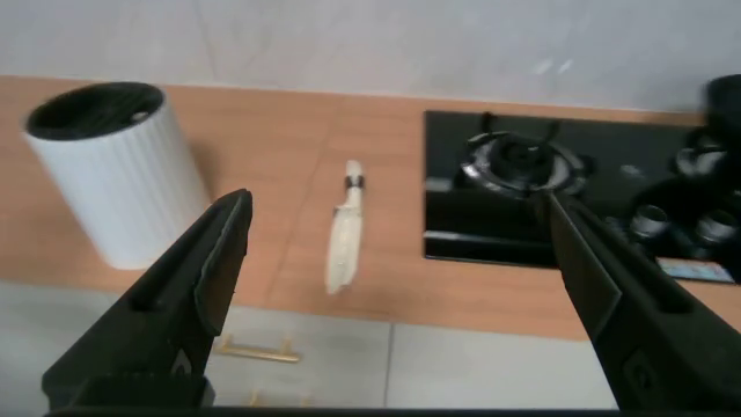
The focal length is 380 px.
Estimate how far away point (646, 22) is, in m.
0.777
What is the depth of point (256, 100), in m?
0.869
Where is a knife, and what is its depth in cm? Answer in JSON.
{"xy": [343, 254], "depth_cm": 53.5}
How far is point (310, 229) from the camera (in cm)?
58.3
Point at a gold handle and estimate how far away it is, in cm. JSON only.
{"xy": [284, 355], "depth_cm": 45.1}
